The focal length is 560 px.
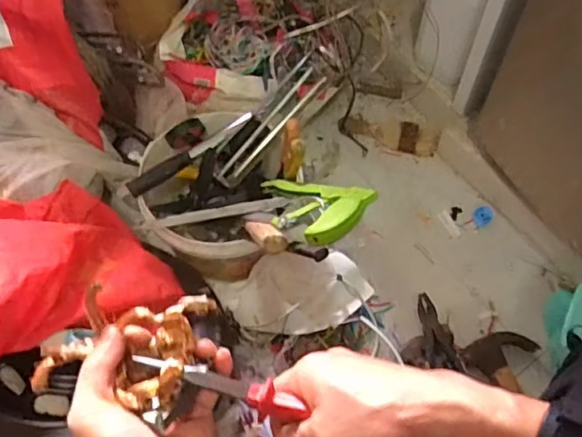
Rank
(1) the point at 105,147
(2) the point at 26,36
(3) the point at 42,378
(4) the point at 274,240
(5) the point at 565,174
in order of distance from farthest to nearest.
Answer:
(1) the point at 105,147 > (2) the point at 26,36 > (5) the point at 565,174 > (4) the point at 274,240 > (3) the point at 42,378

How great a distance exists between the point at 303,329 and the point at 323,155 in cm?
33.1

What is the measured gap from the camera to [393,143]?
102.6 cm

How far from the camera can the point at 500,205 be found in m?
0.945

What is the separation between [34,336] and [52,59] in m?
0.422

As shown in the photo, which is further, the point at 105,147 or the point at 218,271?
the point at 105,147

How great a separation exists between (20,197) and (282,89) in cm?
39.9

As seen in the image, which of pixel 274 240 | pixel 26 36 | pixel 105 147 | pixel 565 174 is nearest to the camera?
pixel 274 240

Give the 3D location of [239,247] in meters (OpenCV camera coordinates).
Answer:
(-0.069, 0.040, 0.772)

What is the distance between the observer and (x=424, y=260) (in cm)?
90.8

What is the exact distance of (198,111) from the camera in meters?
0.916

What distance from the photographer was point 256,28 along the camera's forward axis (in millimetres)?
970

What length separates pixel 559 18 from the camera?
24.81 inches

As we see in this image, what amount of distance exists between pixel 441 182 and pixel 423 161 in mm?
50

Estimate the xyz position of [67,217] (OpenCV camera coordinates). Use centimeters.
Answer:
(-29.3, 0.1, 76.6)

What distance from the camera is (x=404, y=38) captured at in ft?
3.436

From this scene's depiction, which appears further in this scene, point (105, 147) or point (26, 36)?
point (105, 147)

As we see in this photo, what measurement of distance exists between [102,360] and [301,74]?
57.6 cm

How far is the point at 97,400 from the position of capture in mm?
367

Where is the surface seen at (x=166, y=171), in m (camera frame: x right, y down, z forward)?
(-0.171, -0.064, 0.798)

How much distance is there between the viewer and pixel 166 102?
899 mm

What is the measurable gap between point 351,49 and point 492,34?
10.39 inches
